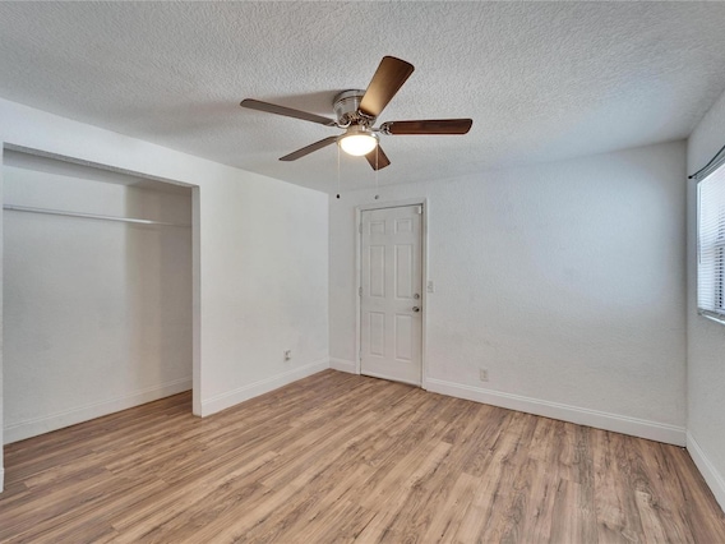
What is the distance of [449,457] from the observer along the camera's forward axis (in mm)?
2517

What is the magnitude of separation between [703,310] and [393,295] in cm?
269

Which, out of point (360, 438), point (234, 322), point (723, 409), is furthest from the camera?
point (234, 322)

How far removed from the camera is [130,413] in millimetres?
3343

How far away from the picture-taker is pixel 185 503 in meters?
2.02

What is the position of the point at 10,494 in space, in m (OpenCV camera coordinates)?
(-2.09, 1.32, 2.11)

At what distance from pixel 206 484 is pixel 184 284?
2375mm

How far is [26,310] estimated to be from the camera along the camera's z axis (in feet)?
9.47

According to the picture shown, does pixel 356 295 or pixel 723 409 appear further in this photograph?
pixel 356 295

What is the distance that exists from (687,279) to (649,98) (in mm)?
1451

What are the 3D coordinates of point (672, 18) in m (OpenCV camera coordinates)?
(1.24, -1.01, 1.40)

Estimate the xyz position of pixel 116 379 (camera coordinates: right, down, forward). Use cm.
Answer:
(-236, 104, 340)

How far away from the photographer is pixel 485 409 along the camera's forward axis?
11.2ft

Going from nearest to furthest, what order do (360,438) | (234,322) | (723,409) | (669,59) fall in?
1. (669,59)
2. (723,409)
3. (360,438)
4. (234,322)

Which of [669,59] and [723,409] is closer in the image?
[669,59]

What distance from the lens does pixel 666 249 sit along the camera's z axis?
2.73 m

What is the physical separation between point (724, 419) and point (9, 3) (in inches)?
155

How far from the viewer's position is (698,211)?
7.94ft

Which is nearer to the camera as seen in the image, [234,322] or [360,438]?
[360,438]

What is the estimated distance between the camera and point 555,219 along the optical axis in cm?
321

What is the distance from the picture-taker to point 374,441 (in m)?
2.75

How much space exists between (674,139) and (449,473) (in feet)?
9.73

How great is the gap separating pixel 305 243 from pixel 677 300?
3.62 metres
